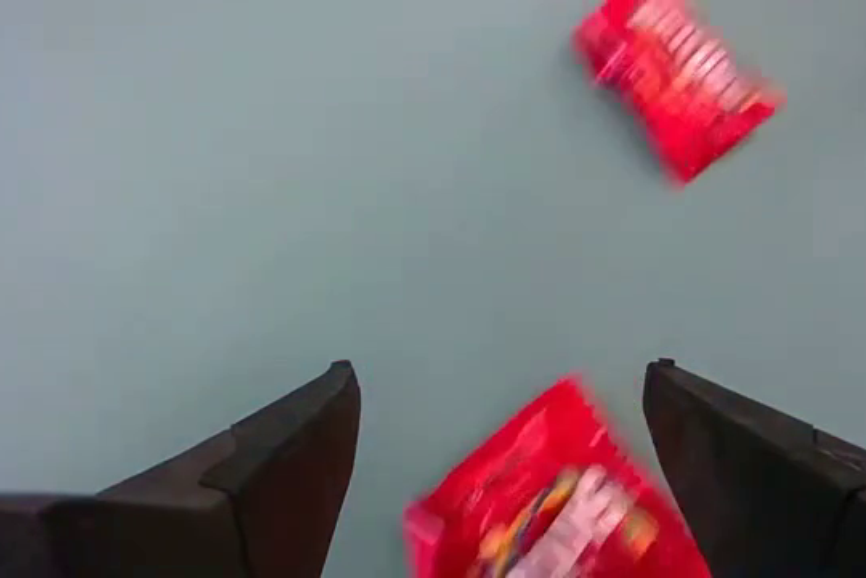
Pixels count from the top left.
How far the fingers are from the wrapper near <558, 506>? Use inches. Roughly is fine. Format: JSON Answer: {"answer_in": 2}
